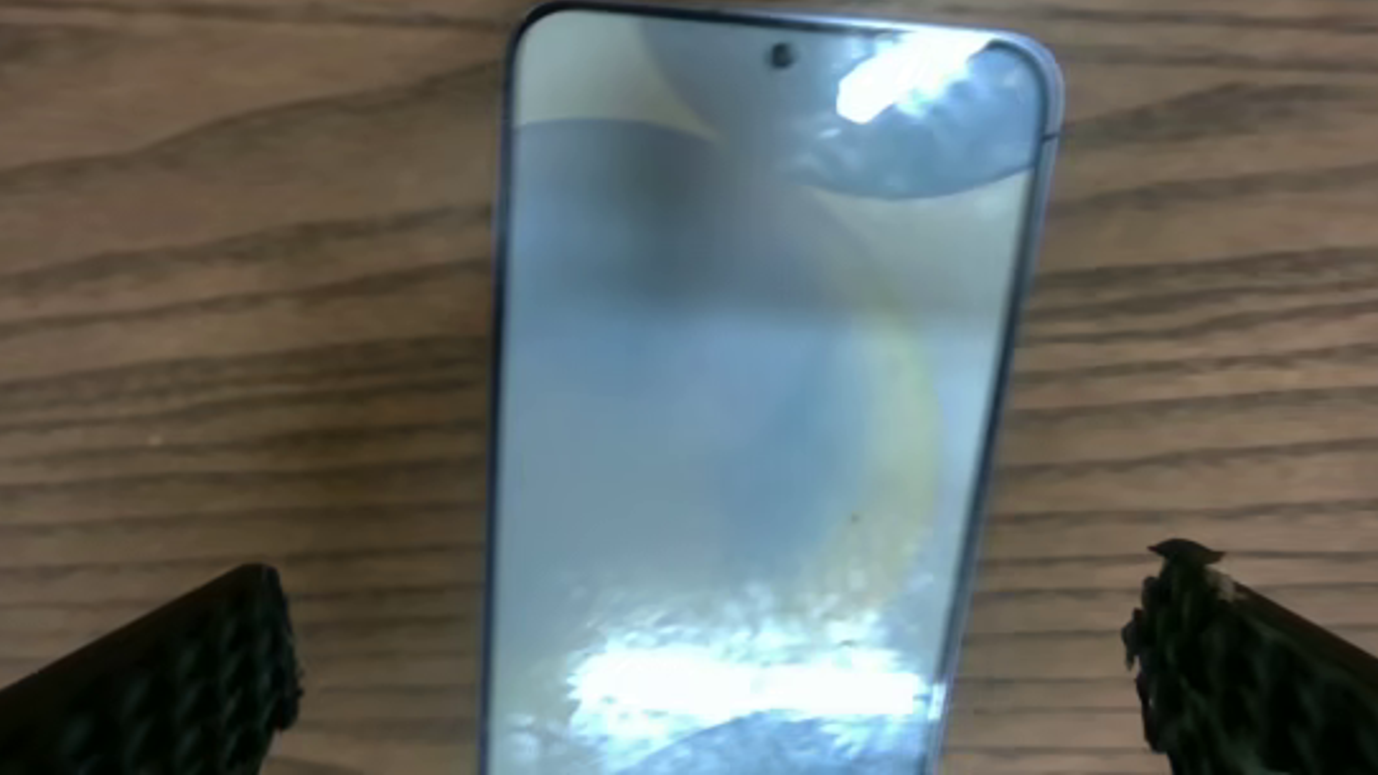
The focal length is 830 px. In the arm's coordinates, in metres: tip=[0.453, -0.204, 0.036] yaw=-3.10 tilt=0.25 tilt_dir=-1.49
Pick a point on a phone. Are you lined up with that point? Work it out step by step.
Phone: pixel (776, 168)
Spot straight below the gripper: (687, 499)
Offset right in the picture: about 0.012 m
Offset up in the picture: about 0.051 m
Picture right, in the arm's axes = (cos(yaw), sin(yaw)) = (cos(-3.10), sin(-3.10)) = (-0.999, -0.042)
Picture up, in the arm's axes = (-sin(yaw), cos(yaw)) = (0.042, -0.999)
Move = offset right * picture right + offset up * picture up = 0.012 * (-0.999, -0.042) + 0.051 * (0.042, -0.999) = (-0.010, -0.051) m
Goal = tip + move = (0.453, -0.204) + (-0.010, -0.051) = (0.443, -0.255) m
Distance to move = sqrt((-0.010)^2 + (-0.051)^2) = 0.052 m
Lined up (within 0.02 m)? 0.052 >= 0.02, so no
